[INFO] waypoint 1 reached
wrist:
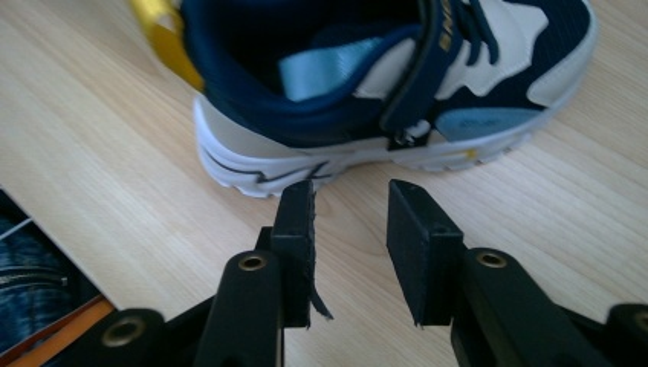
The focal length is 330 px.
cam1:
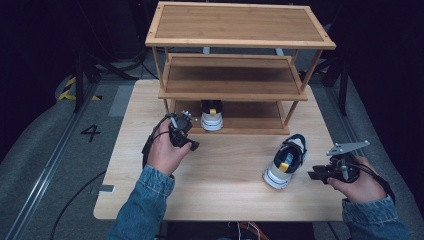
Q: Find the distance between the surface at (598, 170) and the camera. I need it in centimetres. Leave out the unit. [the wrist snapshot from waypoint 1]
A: 19.1
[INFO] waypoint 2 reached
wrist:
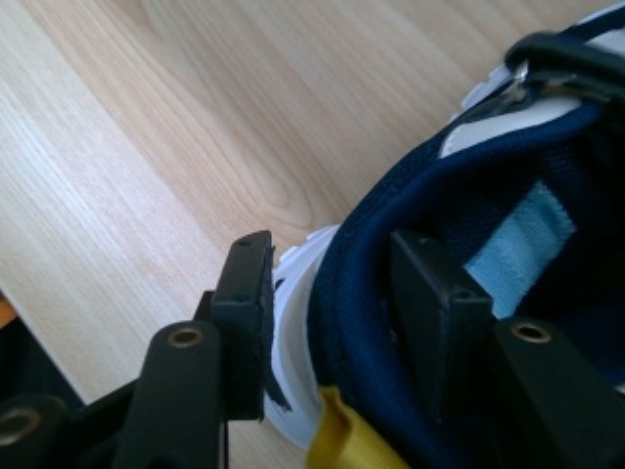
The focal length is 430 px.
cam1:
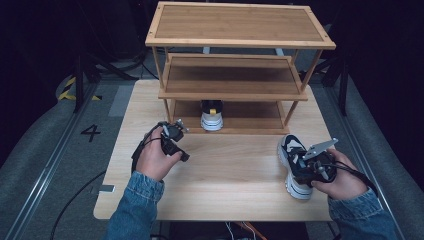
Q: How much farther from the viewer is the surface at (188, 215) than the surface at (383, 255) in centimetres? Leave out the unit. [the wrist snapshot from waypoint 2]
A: 8.3
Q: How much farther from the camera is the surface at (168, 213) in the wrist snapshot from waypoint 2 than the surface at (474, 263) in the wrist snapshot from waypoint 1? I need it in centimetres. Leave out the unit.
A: 11.3
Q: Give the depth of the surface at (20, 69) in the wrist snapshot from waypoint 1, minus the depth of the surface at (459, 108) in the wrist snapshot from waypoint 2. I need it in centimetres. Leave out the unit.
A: 4.9
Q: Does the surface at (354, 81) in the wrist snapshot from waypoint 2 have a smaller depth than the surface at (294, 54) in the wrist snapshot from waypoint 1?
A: No
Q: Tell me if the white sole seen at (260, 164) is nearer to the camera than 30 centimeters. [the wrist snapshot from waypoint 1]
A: Yes
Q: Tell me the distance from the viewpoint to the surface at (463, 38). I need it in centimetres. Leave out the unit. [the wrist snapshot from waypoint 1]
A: 14.5
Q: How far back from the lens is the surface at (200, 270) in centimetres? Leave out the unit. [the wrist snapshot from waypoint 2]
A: 17.8
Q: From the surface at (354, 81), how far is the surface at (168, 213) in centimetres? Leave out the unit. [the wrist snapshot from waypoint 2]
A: 10.1
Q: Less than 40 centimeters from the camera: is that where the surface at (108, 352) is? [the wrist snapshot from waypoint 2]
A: Yes
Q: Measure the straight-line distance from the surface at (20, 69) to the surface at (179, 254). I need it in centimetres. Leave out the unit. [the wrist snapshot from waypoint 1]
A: 18.9
